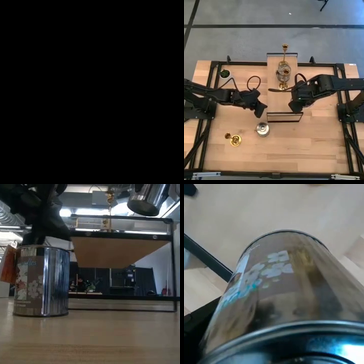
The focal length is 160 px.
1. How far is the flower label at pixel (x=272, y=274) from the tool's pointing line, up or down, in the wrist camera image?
Approximately 30 mm up.
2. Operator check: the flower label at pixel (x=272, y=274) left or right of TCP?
Left for the flower label at pixel (x=272, y=274).
